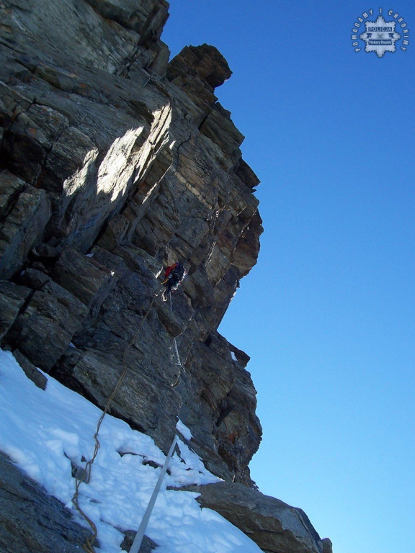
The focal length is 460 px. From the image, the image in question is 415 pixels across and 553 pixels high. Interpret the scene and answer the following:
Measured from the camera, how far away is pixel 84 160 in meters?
15.7

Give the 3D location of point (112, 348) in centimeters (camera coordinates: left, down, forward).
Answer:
(367, 278, 1775)

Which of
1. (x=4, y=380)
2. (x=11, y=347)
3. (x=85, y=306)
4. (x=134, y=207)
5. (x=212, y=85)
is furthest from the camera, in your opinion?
(x=212, y=85)

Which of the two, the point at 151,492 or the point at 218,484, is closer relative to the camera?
the point at 151,492

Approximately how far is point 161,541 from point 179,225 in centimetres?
2230

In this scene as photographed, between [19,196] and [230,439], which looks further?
[230,439]

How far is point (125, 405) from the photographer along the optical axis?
15102 mm

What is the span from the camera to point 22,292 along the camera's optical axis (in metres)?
14.0

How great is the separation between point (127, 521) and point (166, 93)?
2972 centimetres

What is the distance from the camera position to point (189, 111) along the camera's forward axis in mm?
36844

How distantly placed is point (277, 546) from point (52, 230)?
12196mm

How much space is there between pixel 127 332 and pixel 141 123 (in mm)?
9590

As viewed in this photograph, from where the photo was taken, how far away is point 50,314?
1451 centimetres

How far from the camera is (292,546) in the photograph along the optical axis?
12.0 m

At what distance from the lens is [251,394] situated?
37281 mm

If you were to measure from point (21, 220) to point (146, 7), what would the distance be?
23.4 metres

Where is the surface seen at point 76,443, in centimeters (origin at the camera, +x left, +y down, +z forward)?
(288, 366, 1005)

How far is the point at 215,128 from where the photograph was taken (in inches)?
1508

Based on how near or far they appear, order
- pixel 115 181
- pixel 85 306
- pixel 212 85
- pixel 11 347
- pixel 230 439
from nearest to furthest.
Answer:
pixel 11 347 < pixel 85 306 < pixel 115 181 < pixel 230 439 < pixel 212 85

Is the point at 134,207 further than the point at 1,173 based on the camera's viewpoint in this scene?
Yes

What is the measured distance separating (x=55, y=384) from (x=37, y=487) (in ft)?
19.1

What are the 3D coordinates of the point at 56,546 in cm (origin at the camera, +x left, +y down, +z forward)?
(214, 383, 649)

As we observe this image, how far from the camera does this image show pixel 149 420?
15508 millimetres
